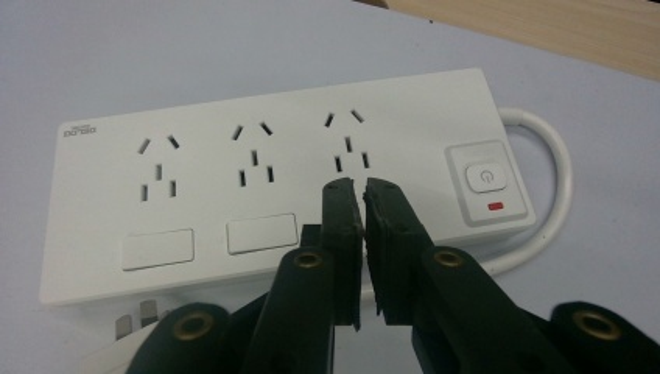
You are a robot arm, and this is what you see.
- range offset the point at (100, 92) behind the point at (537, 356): 6 in
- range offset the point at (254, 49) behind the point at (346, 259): 5 in
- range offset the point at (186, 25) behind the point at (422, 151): 2 in
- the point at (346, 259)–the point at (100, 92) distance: 8 in
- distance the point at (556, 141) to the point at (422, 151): 3 in
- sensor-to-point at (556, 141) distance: 7 in
